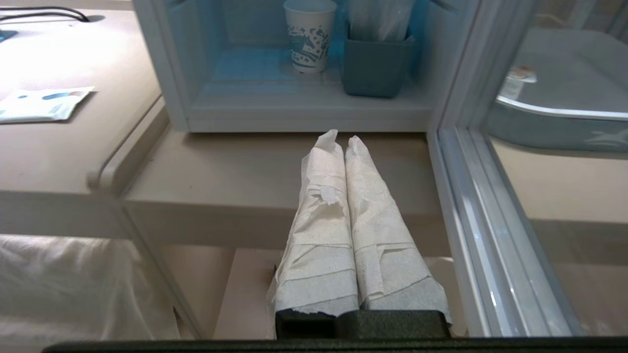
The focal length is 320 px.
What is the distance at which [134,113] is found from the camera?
49.6cm

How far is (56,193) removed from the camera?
1.217 ft

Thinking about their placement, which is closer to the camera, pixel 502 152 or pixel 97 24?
pixel 502 152

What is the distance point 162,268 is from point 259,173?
25.1 centimetres

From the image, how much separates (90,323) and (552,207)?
92.5 centimetres

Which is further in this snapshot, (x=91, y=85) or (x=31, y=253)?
(x=31, y=253)

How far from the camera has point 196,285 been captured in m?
0.63

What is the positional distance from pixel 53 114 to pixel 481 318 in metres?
0.60

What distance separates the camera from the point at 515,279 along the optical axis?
0.750ft

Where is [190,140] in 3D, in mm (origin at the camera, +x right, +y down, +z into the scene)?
(-175, -53, 448)

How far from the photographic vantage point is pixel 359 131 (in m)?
0.45

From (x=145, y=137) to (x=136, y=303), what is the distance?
45.8cm

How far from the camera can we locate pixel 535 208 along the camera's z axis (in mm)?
375

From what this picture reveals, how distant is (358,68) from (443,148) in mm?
145

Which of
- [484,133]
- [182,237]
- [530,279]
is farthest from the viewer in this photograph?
[182,237]

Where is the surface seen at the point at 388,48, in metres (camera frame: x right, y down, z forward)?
(0.089, -0.156, 0.381)

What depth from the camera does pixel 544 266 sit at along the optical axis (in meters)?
0.23

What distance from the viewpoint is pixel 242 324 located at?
761mm

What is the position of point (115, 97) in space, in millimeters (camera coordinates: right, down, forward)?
(-333, -136, 531)

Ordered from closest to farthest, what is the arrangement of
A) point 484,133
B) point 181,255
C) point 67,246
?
point 484,133, point 181,255, point 67,246

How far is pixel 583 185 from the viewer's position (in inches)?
15.99

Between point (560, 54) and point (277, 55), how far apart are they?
2.038ft

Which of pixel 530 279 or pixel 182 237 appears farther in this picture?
pixel 182 237
